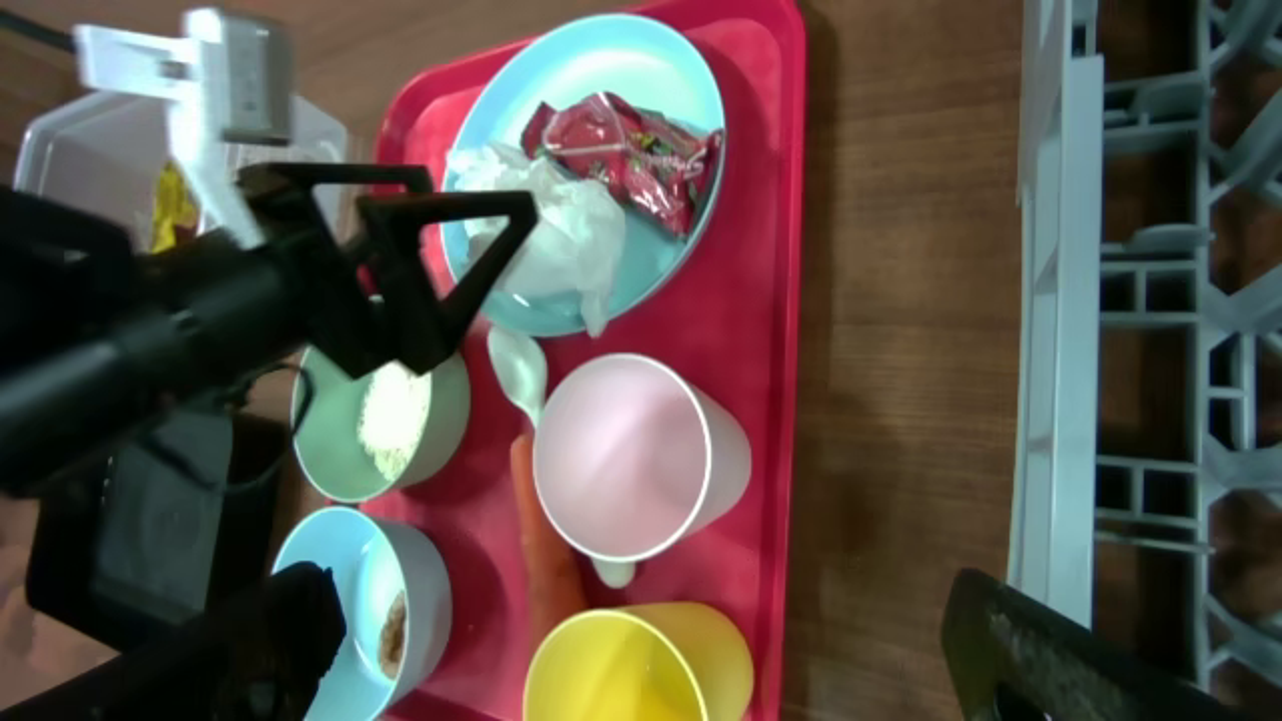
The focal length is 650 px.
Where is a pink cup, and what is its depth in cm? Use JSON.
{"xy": [644, 457], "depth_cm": 30.9}
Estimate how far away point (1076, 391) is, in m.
0.17
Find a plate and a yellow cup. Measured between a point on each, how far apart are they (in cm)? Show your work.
Plate: pixel (615, 53), depth ≈ 37.4 cm
Yellow cup: pixel (637, 661), depth ≈ 29.5 cm
Offset across the image ≈ 31.5 cm
Depth offset = 37.4 - 29.5 = 7.9 cm
Distance = √(offset across the image² + depth offset²) = √(31.5² + 7.9²) = 32.5 cm
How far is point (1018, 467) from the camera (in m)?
0.23
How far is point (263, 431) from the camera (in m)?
0.46
